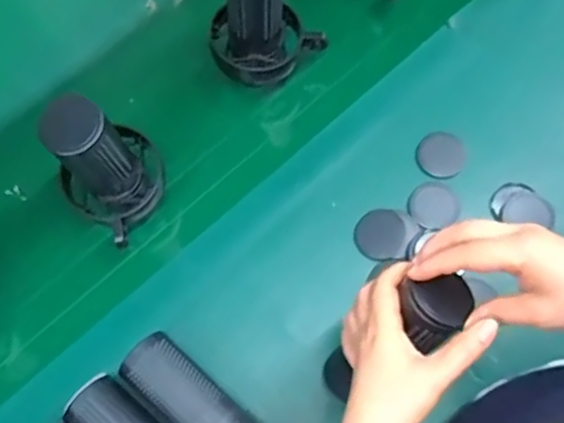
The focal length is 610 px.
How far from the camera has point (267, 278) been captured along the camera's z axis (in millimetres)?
610

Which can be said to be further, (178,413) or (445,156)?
(445,156)

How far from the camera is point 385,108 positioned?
0.666m

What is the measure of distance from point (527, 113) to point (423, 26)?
0.305m

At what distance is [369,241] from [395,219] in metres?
0.036

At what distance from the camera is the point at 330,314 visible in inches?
23.60

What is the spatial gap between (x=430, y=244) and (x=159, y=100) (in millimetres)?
390

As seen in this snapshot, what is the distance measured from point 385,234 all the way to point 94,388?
0.312 meters

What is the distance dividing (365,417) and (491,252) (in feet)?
0.452

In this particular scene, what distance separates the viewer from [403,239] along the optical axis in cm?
61.6

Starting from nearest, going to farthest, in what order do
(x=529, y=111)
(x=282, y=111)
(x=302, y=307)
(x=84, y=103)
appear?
(x=84, y=103)
(x=302, y=307)
(x=529, y=111)
(x=282, y=111)

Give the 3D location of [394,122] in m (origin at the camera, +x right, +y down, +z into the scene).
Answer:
(0.121, -0.096, 0.661)

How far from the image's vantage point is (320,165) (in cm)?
63.9

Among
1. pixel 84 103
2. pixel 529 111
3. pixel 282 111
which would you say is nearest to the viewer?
pixel 84 103

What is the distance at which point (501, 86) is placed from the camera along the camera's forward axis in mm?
685

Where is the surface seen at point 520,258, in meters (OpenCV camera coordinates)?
(0.155, 0.031, 0.394)

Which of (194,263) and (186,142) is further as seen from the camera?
(186,142)

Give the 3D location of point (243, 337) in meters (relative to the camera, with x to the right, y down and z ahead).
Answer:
(-0.037, 0.123, 0.594)

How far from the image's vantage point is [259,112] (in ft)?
2.433

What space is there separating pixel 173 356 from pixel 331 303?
6.34 inches

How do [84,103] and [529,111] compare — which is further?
[529,111]

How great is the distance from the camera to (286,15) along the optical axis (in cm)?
66.8

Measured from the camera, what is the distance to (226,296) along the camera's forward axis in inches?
23.70
